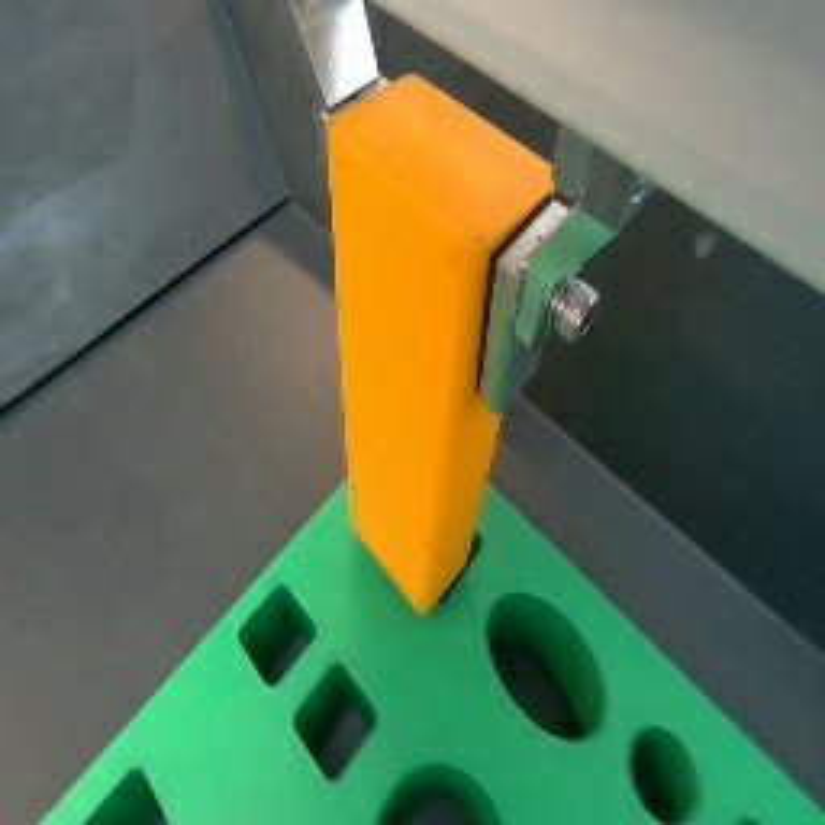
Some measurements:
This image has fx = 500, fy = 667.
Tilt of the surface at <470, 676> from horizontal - 1 degree
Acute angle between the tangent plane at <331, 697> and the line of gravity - 3 degrees
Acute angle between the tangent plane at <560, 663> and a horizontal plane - 87 degrees
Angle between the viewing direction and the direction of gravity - 38 degrees
